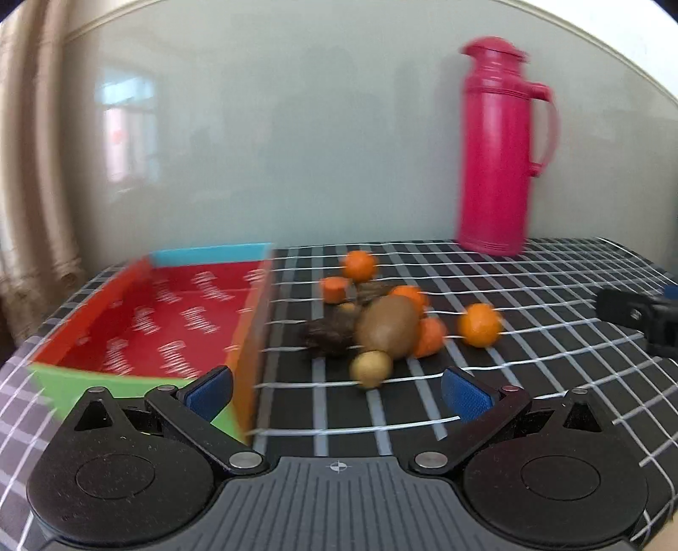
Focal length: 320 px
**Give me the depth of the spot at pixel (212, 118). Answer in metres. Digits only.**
0.455

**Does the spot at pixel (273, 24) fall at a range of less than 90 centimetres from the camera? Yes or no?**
Yes

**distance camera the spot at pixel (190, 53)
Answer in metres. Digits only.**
0.393

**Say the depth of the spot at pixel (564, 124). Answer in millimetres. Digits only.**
490

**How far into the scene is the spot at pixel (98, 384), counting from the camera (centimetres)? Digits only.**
13.8

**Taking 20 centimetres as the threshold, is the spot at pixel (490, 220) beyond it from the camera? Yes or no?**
Yes

